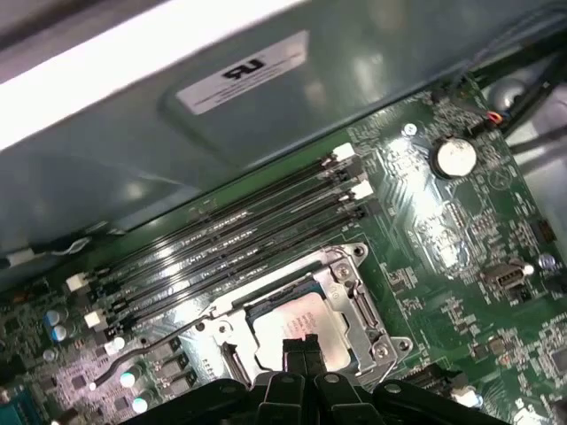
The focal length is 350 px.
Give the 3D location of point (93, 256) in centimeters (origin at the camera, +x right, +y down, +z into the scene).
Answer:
(-10.2, 2.2, 18.9)

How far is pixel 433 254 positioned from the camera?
18.7 centimetres

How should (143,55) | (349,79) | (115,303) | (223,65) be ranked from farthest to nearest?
1. (115,303)
2. (349,79)
3. (223,65)
4. (143,55)

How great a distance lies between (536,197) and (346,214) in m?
0.113

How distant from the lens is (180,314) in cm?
18.9

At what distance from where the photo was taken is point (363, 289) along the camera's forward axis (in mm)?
182

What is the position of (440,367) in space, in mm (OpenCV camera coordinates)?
(84, 80, 184)

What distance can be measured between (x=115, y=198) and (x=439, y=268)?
16.1 cm

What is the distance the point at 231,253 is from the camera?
0.614 feet

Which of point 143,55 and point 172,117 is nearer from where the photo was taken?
point 143,55

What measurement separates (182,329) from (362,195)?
4.68 inches

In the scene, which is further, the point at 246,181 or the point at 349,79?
the point at 246,181

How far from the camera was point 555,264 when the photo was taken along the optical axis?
0.185 meters

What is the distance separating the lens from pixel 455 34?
0.409ft

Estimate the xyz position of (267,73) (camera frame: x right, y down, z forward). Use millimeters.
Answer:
(-3, -33, 82)

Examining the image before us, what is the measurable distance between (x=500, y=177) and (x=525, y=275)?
0.055 metres

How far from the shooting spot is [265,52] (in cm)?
7.2

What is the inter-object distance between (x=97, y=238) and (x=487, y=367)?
218 mm

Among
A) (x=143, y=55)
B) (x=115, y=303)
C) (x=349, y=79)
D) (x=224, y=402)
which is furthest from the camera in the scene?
(x=115, y=303)

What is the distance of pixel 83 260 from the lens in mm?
190

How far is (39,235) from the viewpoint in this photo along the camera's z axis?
0.135 meters

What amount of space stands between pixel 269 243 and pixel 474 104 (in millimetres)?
131

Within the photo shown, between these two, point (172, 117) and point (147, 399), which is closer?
point (172, 117)
